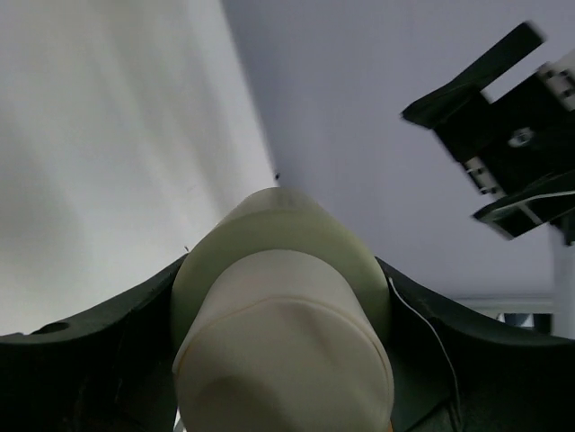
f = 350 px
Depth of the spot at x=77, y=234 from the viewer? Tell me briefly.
The camera is 10.7 inches from the spot at x=77, y=234.

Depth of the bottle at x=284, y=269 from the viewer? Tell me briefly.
The camera is 3.4 inches from the bottle at x=284, y=269.

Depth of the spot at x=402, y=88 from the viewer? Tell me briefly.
The camera is 23.9 inches from the spot at x=402, y=88.

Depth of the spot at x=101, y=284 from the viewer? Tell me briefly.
The camera is 11.3 inches from the spot at x=101, y=284.

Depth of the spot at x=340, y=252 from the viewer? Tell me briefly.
The camera is 4.0 inches from the spot at x=340, y=252.

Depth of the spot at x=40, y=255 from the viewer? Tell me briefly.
The camera is 9.6 inches from the spot at x=40, y=255.

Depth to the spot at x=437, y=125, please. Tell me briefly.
11.9 inches from the camera.

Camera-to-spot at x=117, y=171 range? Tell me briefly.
12.3 inches, roughly.

